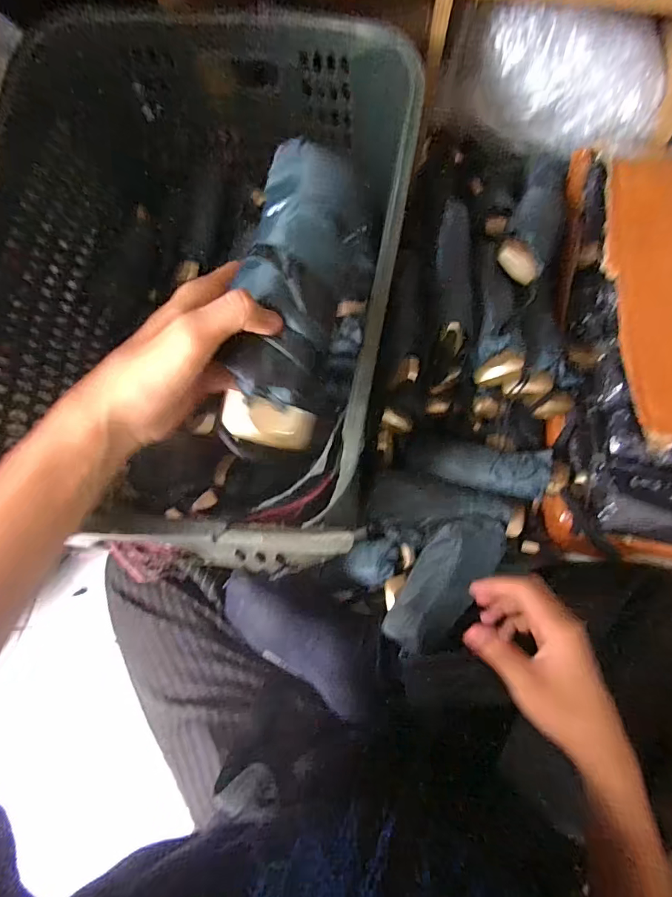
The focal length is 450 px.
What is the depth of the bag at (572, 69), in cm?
64.2
